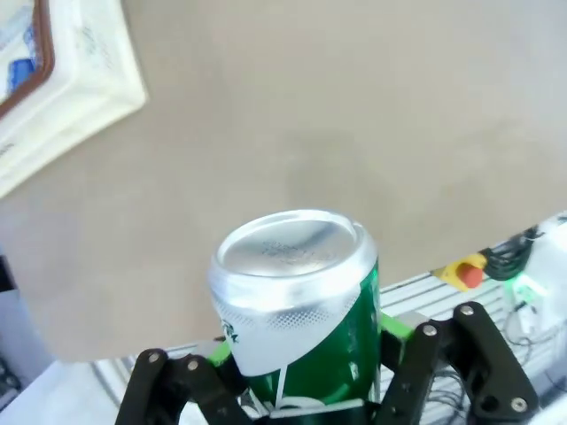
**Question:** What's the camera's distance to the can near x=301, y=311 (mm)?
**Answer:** About 86 mm.

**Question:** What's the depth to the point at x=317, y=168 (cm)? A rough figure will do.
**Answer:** About 40 cm.

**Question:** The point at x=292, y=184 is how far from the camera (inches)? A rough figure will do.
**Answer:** About 16 in.

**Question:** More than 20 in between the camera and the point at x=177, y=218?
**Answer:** Nope.

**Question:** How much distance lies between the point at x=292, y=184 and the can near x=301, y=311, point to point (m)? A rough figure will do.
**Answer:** About 0.33 m.

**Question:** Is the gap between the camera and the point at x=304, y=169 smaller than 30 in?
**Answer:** Yep.

